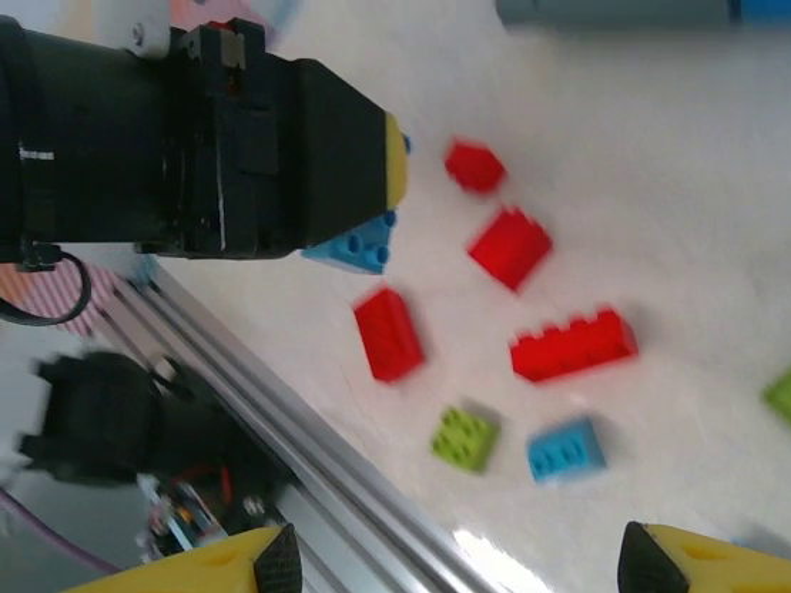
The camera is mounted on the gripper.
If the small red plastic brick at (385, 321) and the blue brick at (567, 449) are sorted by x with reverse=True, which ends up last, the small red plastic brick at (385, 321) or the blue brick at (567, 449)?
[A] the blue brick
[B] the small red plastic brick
B
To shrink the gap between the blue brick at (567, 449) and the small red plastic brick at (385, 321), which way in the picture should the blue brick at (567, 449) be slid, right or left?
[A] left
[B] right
A
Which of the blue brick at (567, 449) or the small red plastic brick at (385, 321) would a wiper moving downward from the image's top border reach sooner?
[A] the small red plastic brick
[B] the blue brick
A
